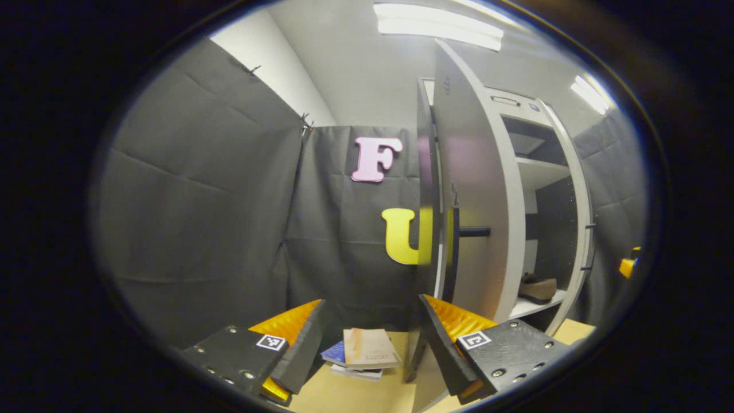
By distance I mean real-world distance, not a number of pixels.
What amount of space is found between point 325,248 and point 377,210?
1.297 feet

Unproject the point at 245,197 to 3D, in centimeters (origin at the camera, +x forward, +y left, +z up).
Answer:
(76.1, 59.8, 6.8)

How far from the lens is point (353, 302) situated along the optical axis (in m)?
0.948

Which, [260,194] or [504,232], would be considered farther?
[260,194]

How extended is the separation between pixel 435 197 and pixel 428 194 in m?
0.072

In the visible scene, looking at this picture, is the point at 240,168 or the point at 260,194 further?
the point at 260,194

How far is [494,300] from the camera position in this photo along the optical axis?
0.104 metres

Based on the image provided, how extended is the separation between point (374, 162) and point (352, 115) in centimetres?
239.1

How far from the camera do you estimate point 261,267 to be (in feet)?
2.621

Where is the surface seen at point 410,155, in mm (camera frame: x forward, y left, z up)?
(1186, -294, 421)

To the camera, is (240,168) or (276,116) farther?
(276,116)

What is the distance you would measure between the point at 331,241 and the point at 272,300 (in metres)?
0.538

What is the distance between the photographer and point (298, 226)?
1061mm

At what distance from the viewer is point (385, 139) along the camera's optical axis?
122.8 centimetres

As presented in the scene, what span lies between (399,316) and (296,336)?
1084mm

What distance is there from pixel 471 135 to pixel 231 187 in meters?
0.903

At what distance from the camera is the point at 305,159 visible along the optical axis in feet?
3.926

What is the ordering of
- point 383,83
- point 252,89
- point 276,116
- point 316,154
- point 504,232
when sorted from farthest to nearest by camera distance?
point 383,83
point 316,154
point 276,116
point 252,89
point 504,232

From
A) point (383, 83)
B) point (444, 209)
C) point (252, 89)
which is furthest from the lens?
point (383, 83)

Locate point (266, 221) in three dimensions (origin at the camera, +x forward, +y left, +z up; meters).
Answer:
(0.888, 0.547, -0.073)

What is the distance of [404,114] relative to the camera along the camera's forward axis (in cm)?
278.9

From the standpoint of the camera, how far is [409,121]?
9.732 feet

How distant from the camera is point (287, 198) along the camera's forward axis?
106.7 centimetres
